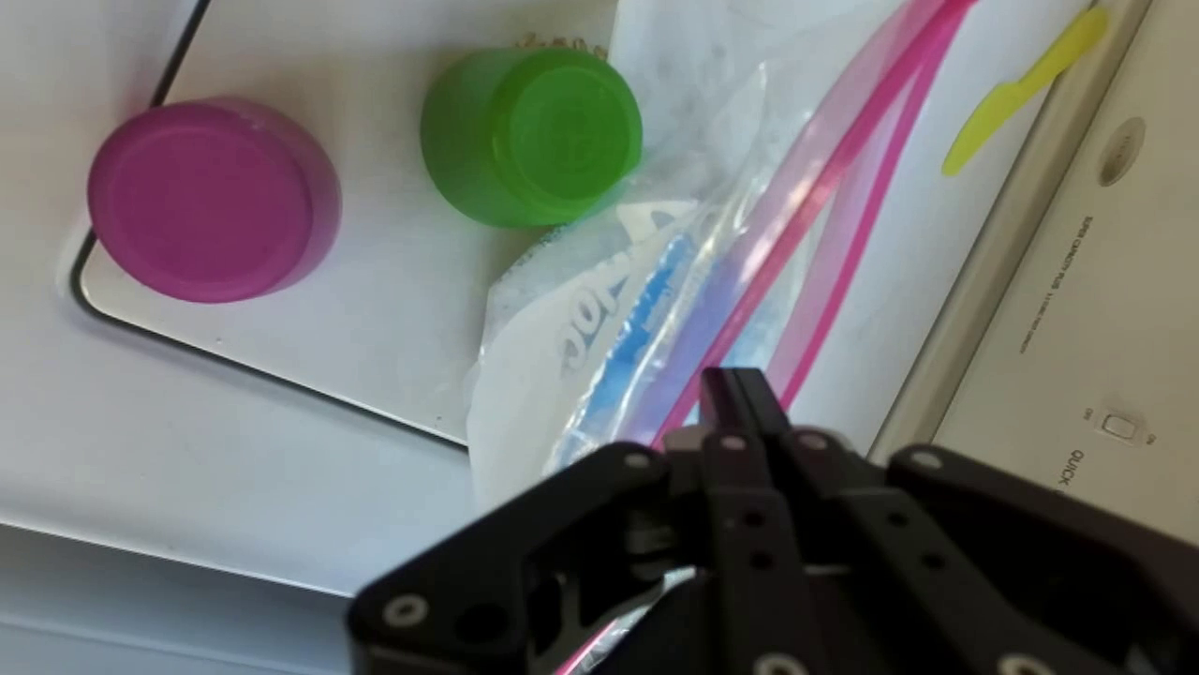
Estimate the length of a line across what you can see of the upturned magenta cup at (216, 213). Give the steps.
Real size: about 5.7 cm
Endpoints: (197, 100), (231, 302)
Size in the image = sqrt((231 - 197)^2 + (302 - 100)^2) = 205 px
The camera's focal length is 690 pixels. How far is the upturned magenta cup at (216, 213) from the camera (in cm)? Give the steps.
Depth = focal length * real size / size in the image = 690 * 5.7 / 205 = 19.2 cm
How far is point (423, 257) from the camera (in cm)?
30.6
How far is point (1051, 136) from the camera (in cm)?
46.7
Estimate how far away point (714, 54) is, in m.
0.337
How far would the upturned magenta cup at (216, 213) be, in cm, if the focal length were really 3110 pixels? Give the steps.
Depth = focal length * real size / size in the image = 3110 * 5.7 / 205 = 86.5 cm
